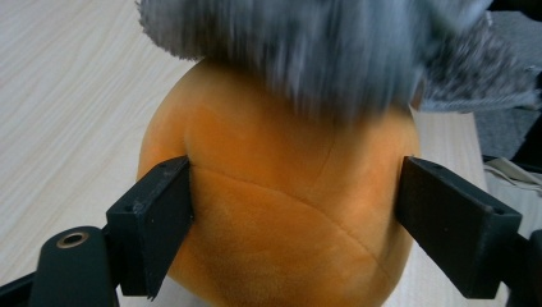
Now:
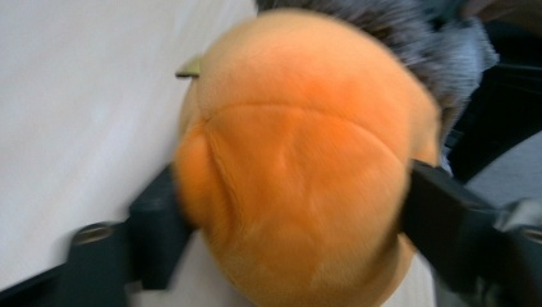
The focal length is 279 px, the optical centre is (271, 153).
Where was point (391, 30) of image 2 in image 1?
moved
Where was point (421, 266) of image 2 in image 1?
hidden
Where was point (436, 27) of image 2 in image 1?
moved
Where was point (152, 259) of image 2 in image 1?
moved
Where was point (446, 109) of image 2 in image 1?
moved
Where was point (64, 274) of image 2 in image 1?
on the gripper
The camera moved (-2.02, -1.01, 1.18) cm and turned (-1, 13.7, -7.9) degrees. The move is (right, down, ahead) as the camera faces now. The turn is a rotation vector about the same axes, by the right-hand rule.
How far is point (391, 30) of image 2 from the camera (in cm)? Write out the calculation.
In image 1: it moved, so can't triangulate
Depth by eye ≈ 10.8 cm
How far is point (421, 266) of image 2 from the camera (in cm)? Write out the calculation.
In image 1: hidden, so can't triangulate
Depth by eye ≈ 17.2 cm
